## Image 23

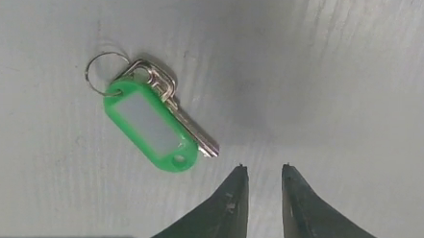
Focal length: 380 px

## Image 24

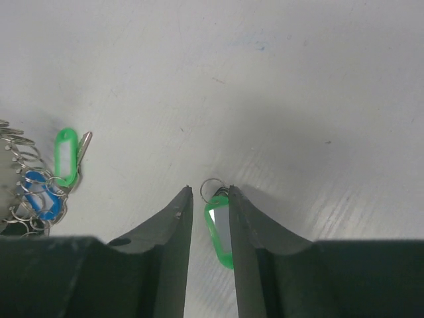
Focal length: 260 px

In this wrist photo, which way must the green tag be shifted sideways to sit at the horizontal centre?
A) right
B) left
A
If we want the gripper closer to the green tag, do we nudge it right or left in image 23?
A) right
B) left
B
